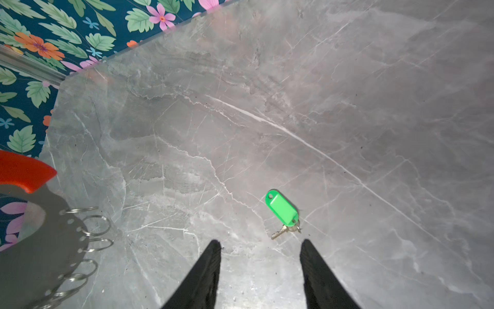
the key at x=282, y=210 horizontal side vs hand:
right
depth at the key at x=282, y=210:
8 inches
